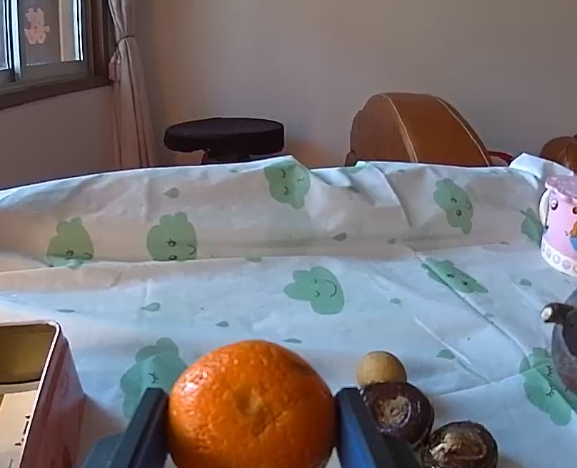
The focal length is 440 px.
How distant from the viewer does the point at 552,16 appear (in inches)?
82.02

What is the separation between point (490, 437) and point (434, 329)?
11.5 cm

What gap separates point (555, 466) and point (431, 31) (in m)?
2.52

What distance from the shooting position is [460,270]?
37.4 cm

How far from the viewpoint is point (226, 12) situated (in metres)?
2.27

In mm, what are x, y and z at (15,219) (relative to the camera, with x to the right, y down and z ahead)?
(-248, -20, 344)

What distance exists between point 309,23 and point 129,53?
3.260ft

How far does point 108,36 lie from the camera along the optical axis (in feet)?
6.67

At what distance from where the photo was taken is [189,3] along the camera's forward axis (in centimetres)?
224.6

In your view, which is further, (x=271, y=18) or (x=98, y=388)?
(x=271, y=18)

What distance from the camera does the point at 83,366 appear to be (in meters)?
0.23

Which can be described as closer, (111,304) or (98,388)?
(98,388)

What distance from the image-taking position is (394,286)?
33.6cm

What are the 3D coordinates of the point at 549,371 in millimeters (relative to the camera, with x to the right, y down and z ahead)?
(172, 82, 237)

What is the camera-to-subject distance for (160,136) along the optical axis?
8.239 ft

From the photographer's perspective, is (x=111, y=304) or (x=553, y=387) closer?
(x=553, y=387)

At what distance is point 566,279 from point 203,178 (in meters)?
0.37

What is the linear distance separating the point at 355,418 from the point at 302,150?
2.49 metres

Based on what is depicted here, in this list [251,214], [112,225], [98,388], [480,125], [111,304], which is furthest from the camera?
[480,125]

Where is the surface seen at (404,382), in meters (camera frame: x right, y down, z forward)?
(0.058, 0.071, 0.201)

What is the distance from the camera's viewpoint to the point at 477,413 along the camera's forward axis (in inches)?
8.29

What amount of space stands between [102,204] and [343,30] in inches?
89.15

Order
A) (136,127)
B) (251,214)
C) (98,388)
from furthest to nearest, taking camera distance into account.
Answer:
(136,127) > (251,214) > (98,388)
